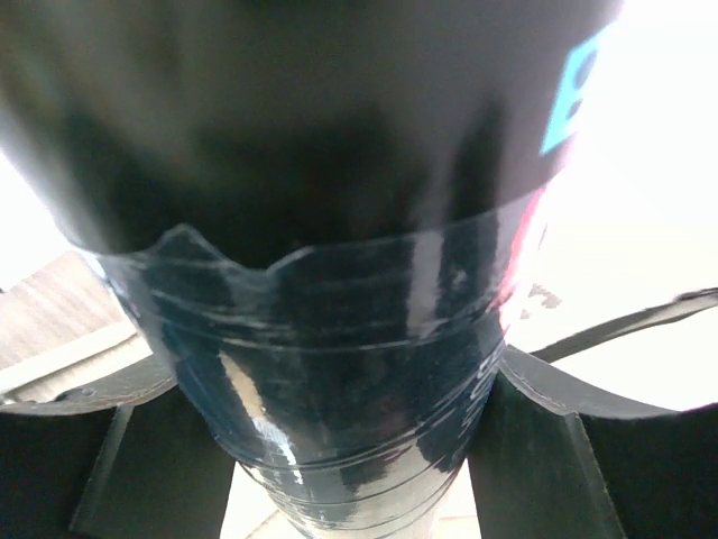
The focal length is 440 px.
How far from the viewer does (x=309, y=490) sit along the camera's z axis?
0.307 ft

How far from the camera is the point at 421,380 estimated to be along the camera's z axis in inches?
2.83

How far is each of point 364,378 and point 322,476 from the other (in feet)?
0.113

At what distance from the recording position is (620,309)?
627 millimetres

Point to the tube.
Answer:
[349, 291]

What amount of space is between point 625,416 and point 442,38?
0.056m

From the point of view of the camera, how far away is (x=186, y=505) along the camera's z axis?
9.4 centimetres

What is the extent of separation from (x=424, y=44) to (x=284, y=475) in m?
0.084

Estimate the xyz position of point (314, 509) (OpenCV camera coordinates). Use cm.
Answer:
(-1.1, 5.6, 10.2)

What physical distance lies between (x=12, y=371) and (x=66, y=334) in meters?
0.075

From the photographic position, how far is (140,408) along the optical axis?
7.4 centimetres

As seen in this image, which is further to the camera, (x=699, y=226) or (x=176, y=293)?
(x=699, y=226)

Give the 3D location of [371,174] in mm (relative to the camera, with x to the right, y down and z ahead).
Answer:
(1, -10, 47)

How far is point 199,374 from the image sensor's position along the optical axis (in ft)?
0.234

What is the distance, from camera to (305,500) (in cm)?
9.9

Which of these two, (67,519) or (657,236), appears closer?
(67,519)

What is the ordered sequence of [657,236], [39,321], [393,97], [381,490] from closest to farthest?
[393,97], [381,490], [39,321], [657,236]

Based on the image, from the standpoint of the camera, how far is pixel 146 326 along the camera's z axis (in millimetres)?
66
